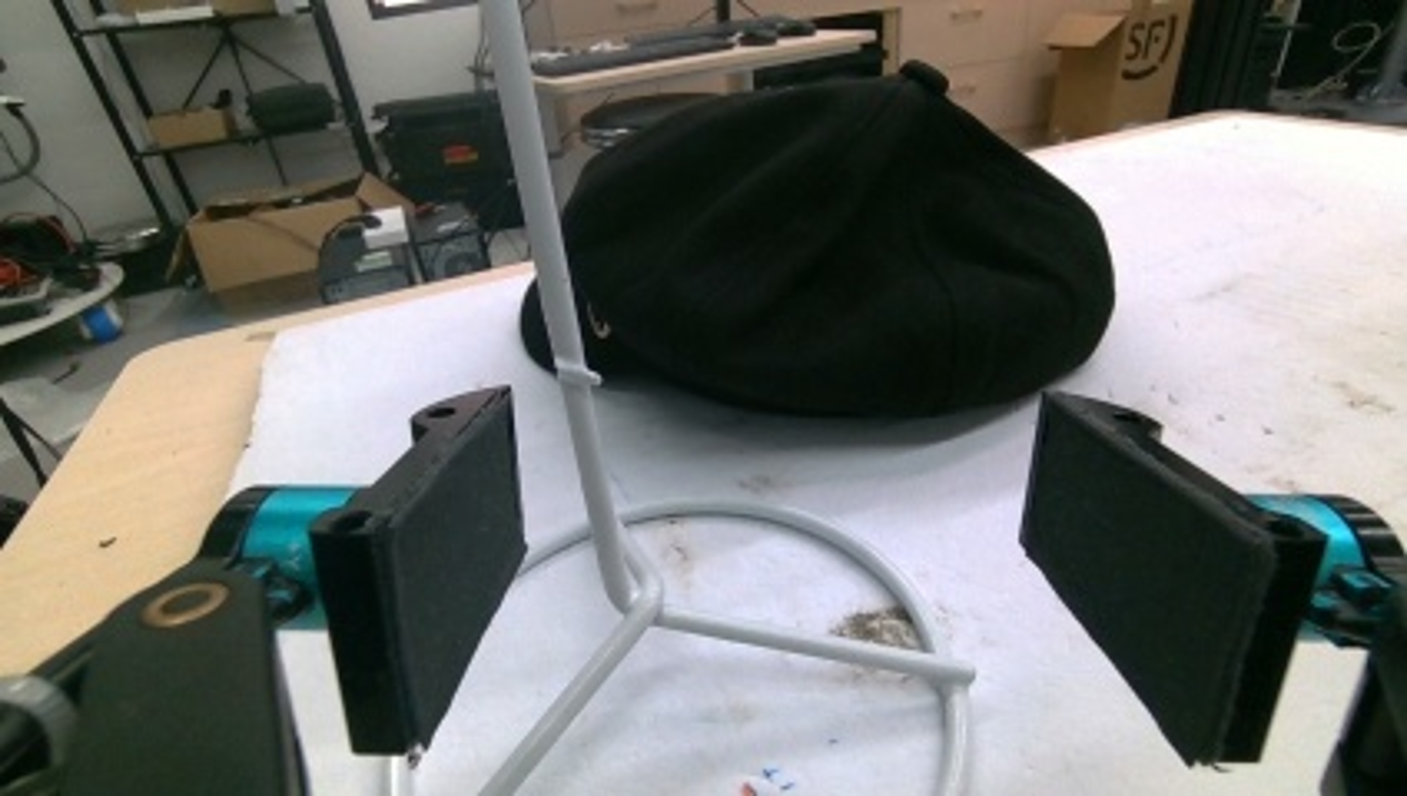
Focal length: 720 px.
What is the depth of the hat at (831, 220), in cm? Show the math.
True size ~ 12.3 cm
Opposite edges: (808, 88), (865, 412)
Size in the image = sqrt((865 - 808)**2 + (412 - 88)**2) = 329 px
Distance = focal length * true size / size in the image = 720 * 12.3 / 329 = 26.9 cm
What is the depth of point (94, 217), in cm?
260.2
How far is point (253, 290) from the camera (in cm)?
227.9
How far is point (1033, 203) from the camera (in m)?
0.276
